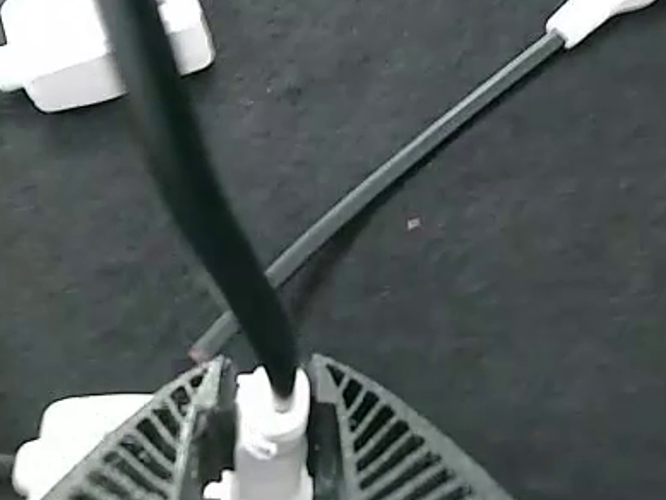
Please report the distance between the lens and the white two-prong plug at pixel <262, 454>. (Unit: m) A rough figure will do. Around 0.12 m.
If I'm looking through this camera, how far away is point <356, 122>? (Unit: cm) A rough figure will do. Around 20 cm.
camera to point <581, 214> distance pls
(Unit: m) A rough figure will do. Around 0.19 m.
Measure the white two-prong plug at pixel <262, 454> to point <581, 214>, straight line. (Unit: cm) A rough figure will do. Around 11 cm.
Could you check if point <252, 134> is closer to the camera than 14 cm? No.
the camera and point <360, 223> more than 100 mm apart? Yes.
